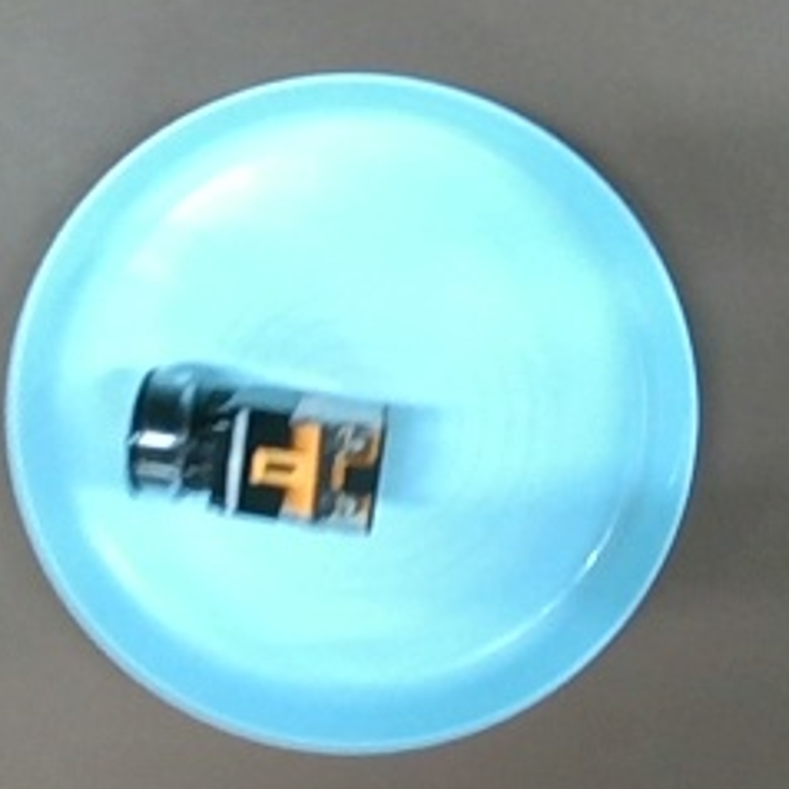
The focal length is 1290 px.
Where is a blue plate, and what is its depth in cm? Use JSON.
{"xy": [376, 237], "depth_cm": 34.2}
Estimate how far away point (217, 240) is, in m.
0.342
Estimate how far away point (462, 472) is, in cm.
36.5
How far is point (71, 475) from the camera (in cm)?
35.9
